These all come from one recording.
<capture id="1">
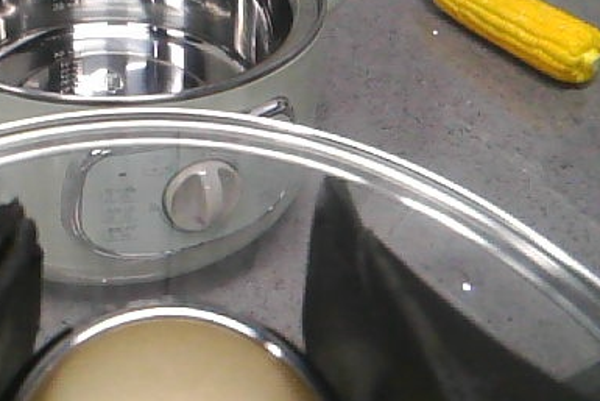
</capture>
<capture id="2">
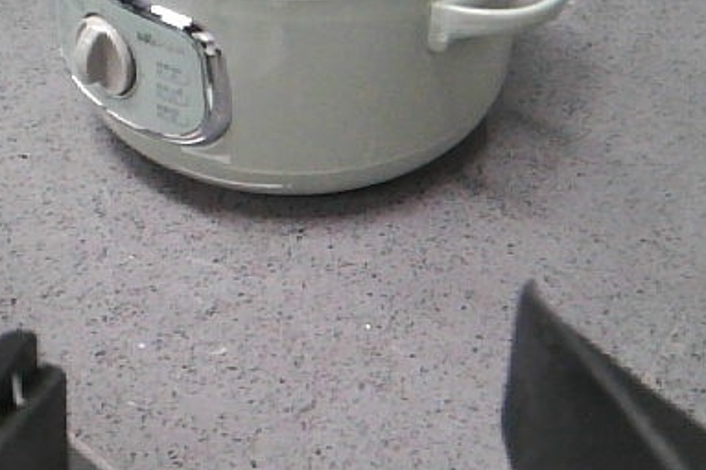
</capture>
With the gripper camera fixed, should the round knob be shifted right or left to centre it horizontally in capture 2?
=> right
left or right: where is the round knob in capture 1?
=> left
